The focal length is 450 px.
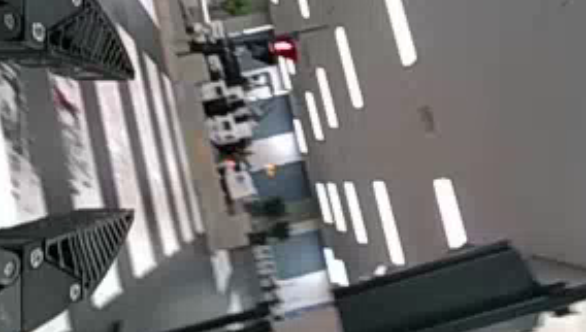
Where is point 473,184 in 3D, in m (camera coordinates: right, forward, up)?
(1.435, 3.618, -0.144)

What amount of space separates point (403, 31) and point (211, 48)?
4354mm

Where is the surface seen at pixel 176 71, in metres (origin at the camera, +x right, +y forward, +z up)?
(-1.754, 6.587, 1.432)

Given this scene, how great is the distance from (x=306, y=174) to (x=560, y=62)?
9.471 meters

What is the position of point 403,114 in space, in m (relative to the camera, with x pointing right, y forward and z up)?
(1.158, 4.730, 0.550)

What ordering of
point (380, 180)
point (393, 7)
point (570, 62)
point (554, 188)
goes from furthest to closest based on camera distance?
point (380, 180) → point (393, 7) → point (554, 188) → point (570, 62)

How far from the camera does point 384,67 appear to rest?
488.0 cm

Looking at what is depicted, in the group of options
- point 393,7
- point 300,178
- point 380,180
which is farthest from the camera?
point 300,178

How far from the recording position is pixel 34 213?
187.3 cm

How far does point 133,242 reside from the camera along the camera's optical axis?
3.135 meters

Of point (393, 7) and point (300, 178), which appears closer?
point (393, 7)

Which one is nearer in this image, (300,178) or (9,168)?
(9,168)

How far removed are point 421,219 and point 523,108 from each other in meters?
2.413

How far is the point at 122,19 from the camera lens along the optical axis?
4.230 metres

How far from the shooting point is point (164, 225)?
4053 millimetres

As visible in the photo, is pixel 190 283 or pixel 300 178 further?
pixel 300 178

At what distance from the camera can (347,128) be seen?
7293 mm

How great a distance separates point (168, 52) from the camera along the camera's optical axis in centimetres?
646.4

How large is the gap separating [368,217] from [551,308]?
5729 mm

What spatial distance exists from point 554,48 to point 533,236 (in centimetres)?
126.6

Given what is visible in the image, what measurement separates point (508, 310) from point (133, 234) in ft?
8.158

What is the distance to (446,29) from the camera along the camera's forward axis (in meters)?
3.395

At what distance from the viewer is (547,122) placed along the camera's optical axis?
2557 millimetres
